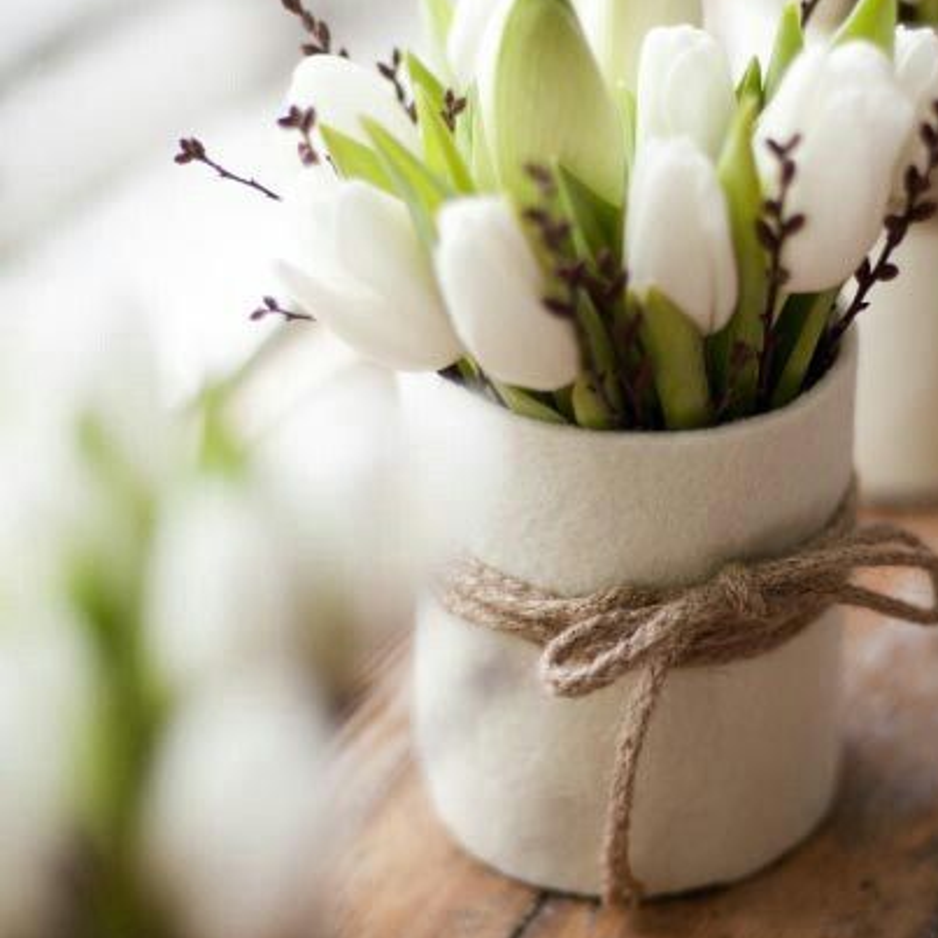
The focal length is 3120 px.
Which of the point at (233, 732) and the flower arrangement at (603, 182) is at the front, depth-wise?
point at (233, 732)

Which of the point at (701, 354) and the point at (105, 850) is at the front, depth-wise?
point at (105, 850)

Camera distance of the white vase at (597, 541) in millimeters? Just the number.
729

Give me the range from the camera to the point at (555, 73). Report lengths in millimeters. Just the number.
690

